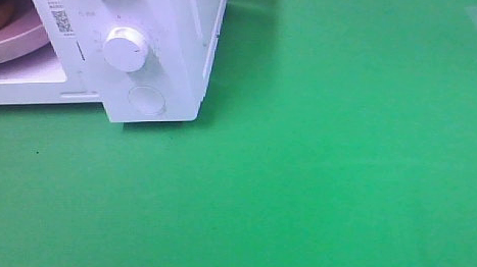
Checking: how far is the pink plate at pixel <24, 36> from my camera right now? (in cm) Its depth is about 52.7 cm.
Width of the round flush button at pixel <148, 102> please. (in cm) The round flush button at pixel <148, 102>: about 3.4 cm.
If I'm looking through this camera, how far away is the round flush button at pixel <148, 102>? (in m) 0.509 m, roughly.
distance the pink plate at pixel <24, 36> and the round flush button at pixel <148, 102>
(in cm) Roughly 15.0 cm in a straight line.
